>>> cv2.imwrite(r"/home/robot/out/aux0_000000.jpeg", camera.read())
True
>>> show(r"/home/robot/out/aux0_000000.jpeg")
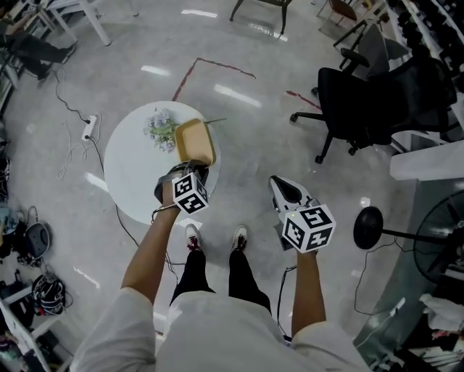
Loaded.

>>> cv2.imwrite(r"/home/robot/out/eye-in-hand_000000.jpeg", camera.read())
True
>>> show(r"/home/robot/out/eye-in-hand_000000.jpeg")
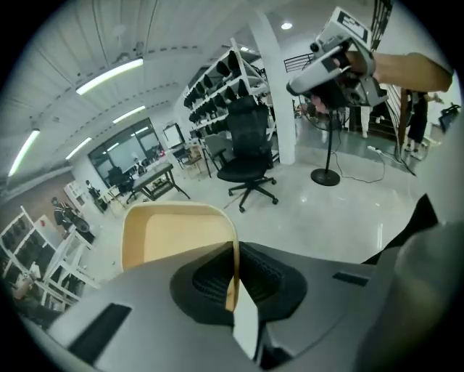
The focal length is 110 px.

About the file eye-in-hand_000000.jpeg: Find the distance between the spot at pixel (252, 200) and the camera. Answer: 1.48m
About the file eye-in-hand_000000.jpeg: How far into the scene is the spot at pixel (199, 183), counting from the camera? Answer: 2.34m
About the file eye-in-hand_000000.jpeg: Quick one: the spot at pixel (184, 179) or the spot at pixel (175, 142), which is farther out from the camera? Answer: the spot at pixel (184, 179)
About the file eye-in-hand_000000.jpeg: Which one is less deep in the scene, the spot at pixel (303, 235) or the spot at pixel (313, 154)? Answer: the spot at pixel (303, 235)
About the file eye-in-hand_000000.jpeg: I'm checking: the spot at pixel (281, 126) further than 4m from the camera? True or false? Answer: false
